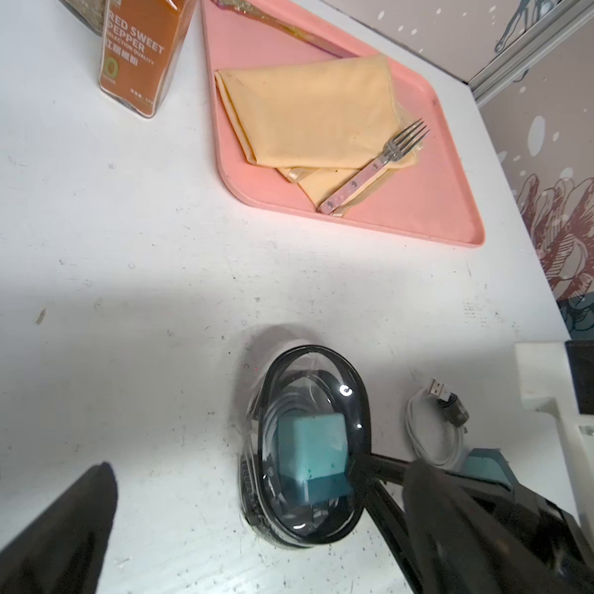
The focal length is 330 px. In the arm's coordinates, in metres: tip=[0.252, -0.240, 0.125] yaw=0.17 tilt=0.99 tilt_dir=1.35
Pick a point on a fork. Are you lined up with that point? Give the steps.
Fork: pixel (378, 165)
Where the gripper would land if it went straight down: (156, 464)
Gap right in the image ≈ 0.198 m
Gap up in the image ≈ 0.270 m
Image right, in the arm's axes = (cos(yaw), sin(yaw)) = (cos(0.17), sin(0.17)) = (0.986, 0.169)
Image up, in the arm's axes = (-sin(yaw), cos(yaw)) = (-0.169, 0.986)
Move = gap right × image right + gap up × image up = 0.198 × (0.986, 0.169) + 0.270 × (-0.169, 0.986) = (0.150, 0.300) m
Goal = tip + move = (0.252, -0.240) + (0.150, 0.300) = (0.402, 0.060) m
Distance to move = √(0.150² + 0.300²) = 0.335 m
Lined up (within 0.02 m)? 0.335 ≥ 0.02, so no
